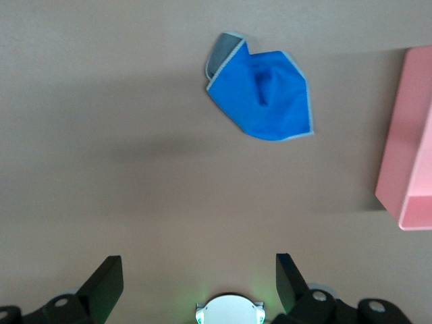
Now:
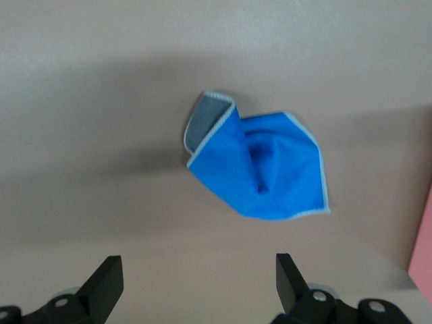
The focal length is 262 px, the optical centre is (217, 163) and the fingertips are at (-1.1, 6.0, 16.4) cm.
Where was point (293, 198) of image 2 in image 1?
[286, 122]
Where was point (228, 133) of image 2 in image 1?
[239, 59]
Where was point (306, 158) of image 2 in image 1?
[296, 89]
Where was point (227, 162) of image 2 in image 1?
[237, 84]
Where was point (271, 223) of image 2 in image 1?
[268, 142]
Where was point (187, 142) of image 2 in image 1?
[208, 69]
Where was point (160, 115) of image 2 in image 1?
[189, 49]
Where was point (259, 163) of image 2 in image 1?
[261, 85]
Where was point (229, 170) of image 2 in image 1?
[239, 89]
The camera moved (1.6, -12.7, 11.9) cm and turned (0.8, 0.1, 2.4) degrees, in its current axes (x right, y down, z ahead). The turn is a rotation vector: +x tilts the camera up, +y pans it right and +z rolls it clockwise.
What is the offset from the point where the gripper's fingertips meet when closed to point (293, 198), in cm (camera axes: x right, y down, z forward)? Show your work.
In image 1: (286, 122)
Lens distortion: small
Without the rotation = (286, 122) rotated by (-0.8, -0.1, -2.4) degrees = (284, 123)
Disparity in y = 123 − 198 = -75 px
Pixels from centre = 123 − 163 = -40 px
Depth = (focal length × move down − pixels from centre × move ahead) ÷ disparity = (262 × (-12.7) − (-40) × 11.9) ÷ (-75) = (-3327.4 − (-476)) ÷ (-75) = -2851.4 ÷ (-75) = 38.0 cm
Right of the camera = (x − centre x) × depth ÷ focal length = (293 − 217) × 38.0 ÷ 262 = 11.0 cm
Down from the camera = (y − centre y) × depth ÷ focal length = (198 − 163) × 38.0 ÷ 262 = 5.1 cm
Offset = (right, down, depth) − fingertips = (11.0, 5.1, 38.0) − (-1.1, 6.0, 16.4) = (12.1, -0.9, 21.6) cm
Between the fingers? no
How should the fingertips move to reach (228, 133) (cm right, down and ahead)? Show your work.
In image 1: (239, 59)
Lens distortion: small
Without the rotation = (239, 59) rotated by (-0.8, -0.1, -2.4) degrees = (234, 62)
Disparity in y = 62 − 133 = -71 px
Pixels from centre = 62 − 163 = -101 px
Depth = (focal length × move down − pixels from centre × move ahead) ÷ disparity = (262 × (-12.7) − (-101) × 11.9) ÷ (-71) = (-3327.4 − (-1201.9)) ÷ (-71) = -2125.5 ÷ (-71) = 29.9 cm
Right of the camera = (x − centre x) × depth ÷ focal length = (228 − 217) × 29.9 ÷ 262 = 1.3 cm
Down from the camera = (y − centre y) × depth ÷ focal length = (133 − 163) × 29.9 ÷ 262 = -3.4 cm
Offset = (right, down, depth) − fingertips = (1.3, -3.4, 29.9) − (-1.1, 6.0, 16.4) = (2.4, -9.4, 13.5) cm
Between the fingers? no
